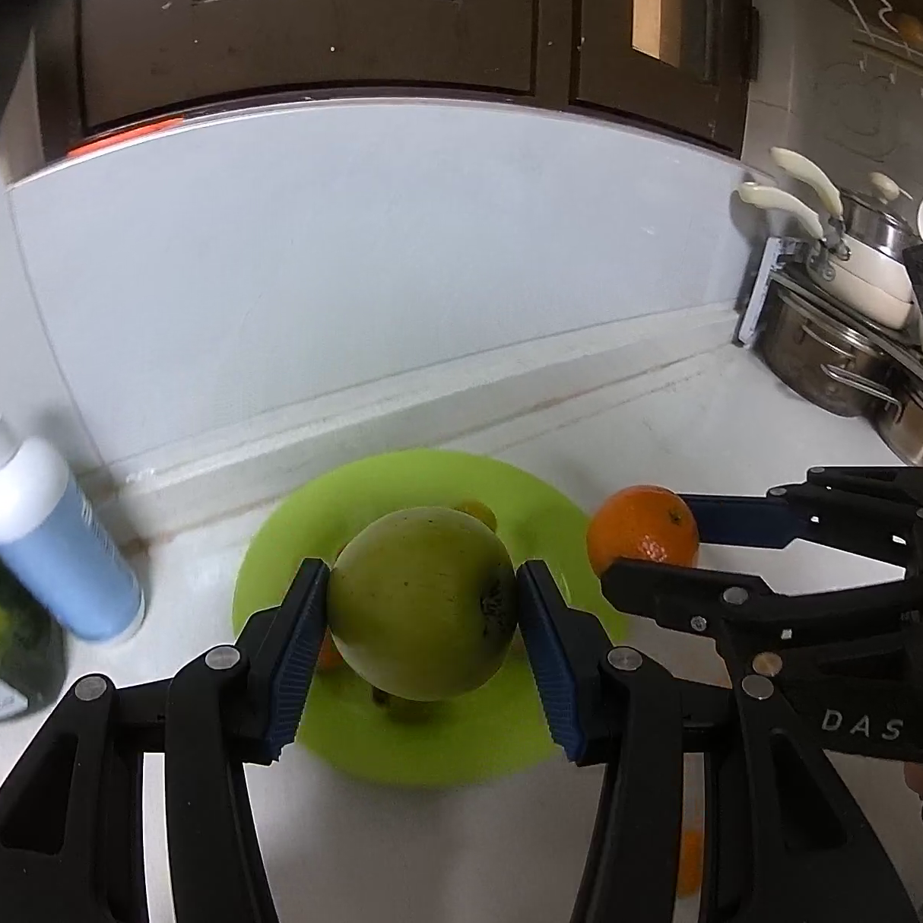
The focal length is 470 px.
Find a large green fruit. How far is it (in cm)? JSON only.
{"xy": [425, 604], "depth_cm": 9.3}
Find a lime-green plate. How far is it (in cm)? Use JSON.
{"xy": [505, 741], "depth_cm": 18.5}
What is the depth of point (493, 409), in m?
0.38
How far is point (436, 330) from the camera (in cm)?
32.3
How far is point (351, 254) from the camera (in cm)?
25.8
